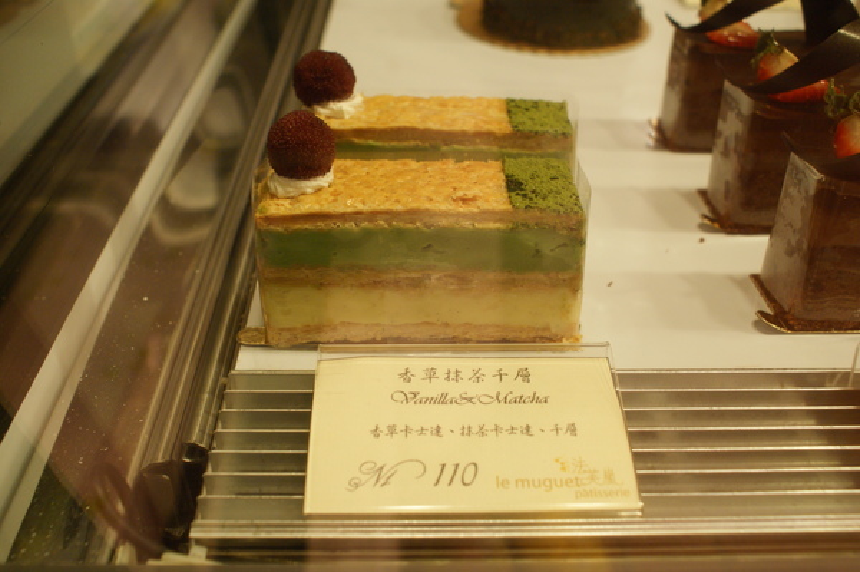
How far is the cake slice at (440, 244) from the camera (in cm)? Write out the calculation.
Opposite edges: (255, 229), (584, 229)
True span ≈ 11.1 cm
Span in pixels = 584 − 255 = 329 px
Focal length ≈ 860 px
Depth = focal length × true span ÷ span in pixels = 860 × 11.1 ÷ 329 = 29.0 cm
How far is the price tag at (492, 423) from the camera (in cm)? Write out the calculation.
Opposite edges: (309, 432), (627, 432)
True span ≈ 9.5 cm
Span in pixels = 627 − 309 = 318 px
Depth = focal length × true span ÷ span in pixels = 860 × 9.5 ÷ 318 = 25.7 cm
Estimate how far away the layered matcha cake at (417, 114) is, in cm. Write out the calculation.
Opposite edges: (293, 88), (573, 151)
True span ≈ 11.1 cm
Span in pixels = √((573 − 293)² + (151 − 88)²) = 287 px
Depth = focal length × true span ÷ span in pixels = 860 × 11.1 ÷ 287 = 33.3 cm
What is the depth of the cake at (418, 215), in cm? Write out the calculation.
Opposite edges: (255, 228), (585, 228)
True span ≈ 11.1 cm
Span in pixels = 585 − 255 = 330 px
Depth = focal length × true span ÷ span in pixels = 860 × 11.1 ÷ 330 = 28.9 cm
